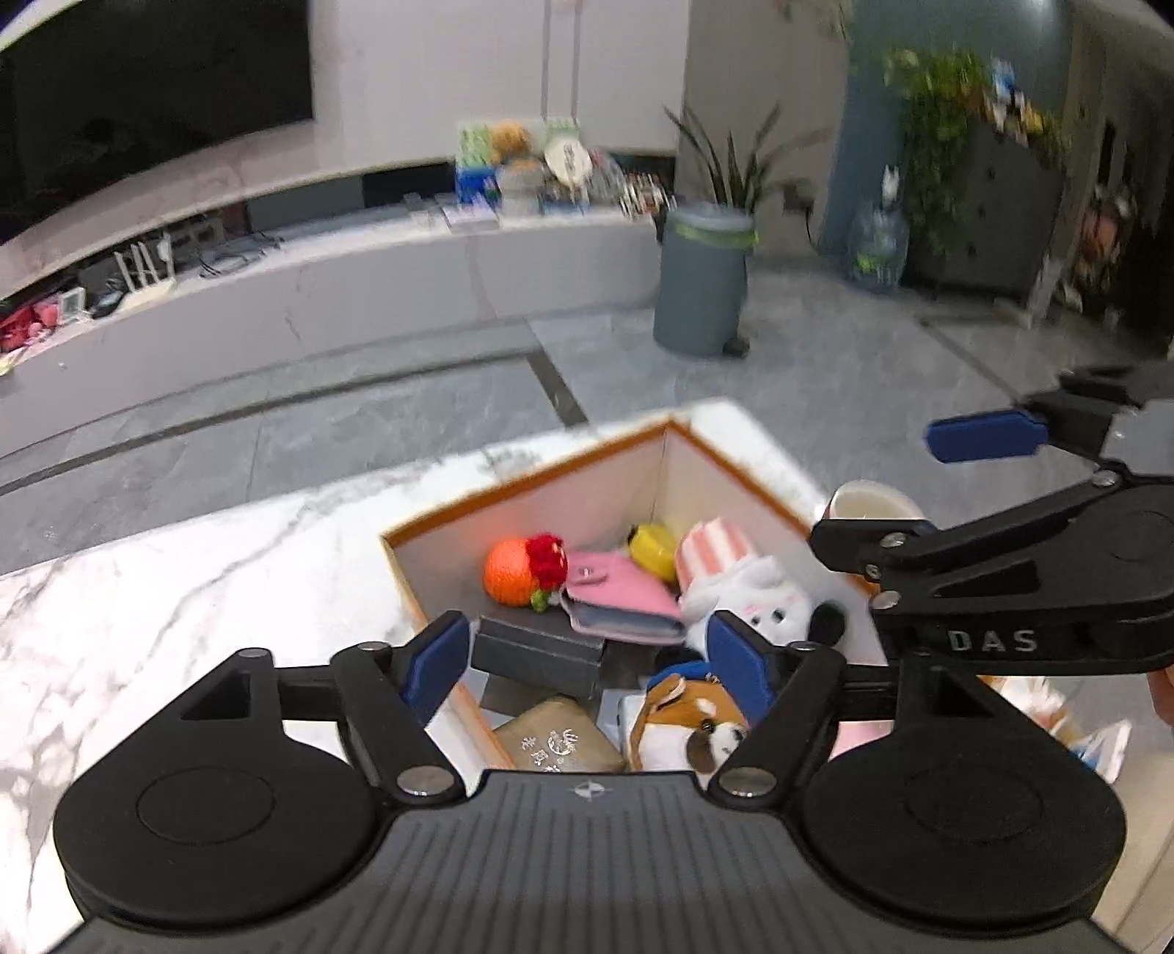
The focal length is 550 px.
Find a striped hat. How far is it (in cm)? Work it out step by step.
Location: (711, 548)
Endpoints: (675, 565), (743, 531)
Apparent size = √((743 − 675)² + (565 − 531)²) = 76 px
True size ≈ 4.8 cm
Depth = focal length × true size ÷ apparent size = 550 × 4.8 ÷ 76 = 34.7 cm
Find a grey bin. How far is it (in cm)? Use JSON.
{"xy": [706, 240], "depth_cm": 125.4}
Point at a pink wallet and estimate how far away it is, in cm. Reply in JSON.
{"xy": [609, 597], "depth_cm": 32.8}
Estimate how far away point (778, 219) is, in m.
1.97
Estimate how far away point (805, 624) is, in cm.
29.2
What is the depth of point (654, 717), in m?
0.25
